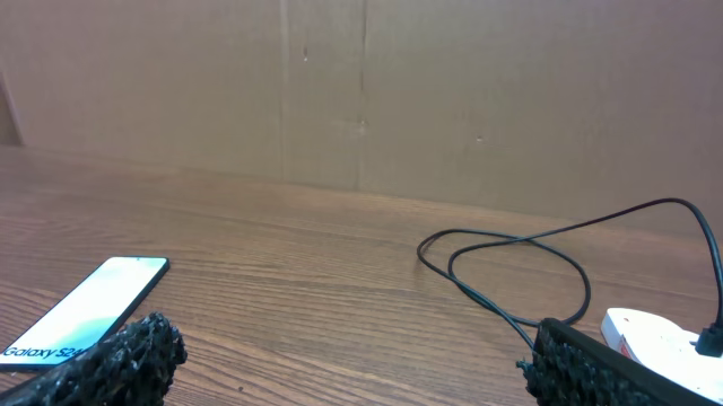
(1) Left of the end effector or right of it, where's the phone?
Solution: Left
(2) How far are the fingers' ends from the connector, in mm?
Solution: 321 mm
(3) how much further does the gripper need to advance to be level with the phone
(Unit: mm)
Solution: 204 mm
